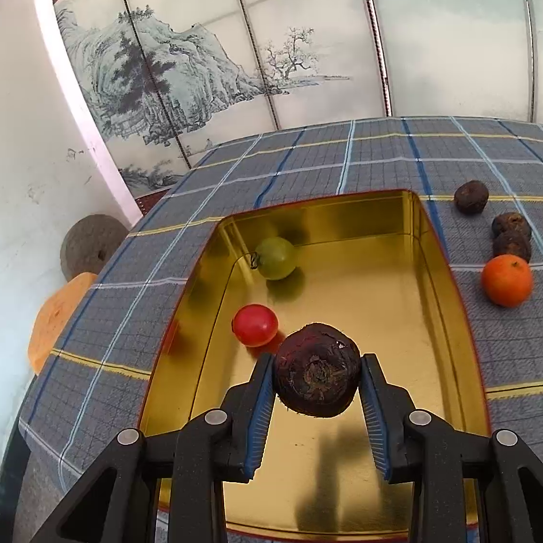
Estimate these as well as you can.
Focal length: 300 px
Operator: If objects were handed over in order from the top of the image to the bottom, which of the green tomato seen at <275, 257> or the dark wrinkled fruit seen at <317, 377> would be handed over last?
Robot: The dark wrinkled fruit.
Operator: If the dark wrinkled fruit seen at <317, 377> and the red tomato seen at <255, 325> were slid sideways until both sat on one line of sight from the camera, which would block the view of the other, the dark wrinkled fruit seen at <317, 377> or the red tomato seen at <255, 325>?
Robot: The dark wrinkled fruit.
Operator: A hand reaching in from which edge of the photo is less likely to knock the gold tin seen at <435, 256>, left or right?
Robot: Left.
